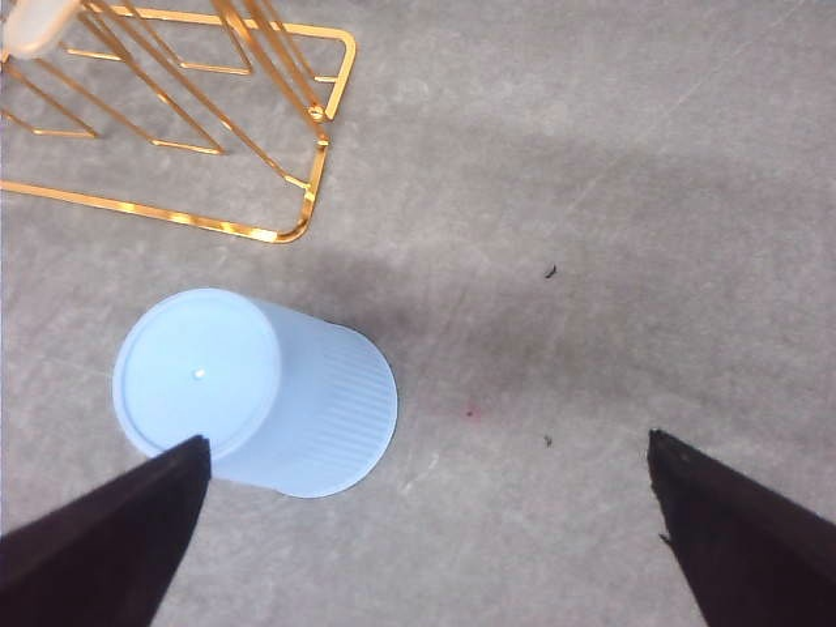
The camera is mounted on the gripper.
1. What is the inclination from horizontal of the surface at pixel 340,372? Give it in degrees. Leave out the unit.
83
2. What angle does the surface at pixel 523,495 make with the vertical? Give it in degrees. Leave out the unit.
90
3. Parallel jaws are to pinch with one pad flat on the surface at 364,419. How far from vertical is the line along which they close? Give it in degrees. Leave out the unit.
83
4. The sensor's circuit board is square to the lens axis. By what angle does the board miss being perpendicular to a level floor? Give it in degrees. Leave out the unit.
73
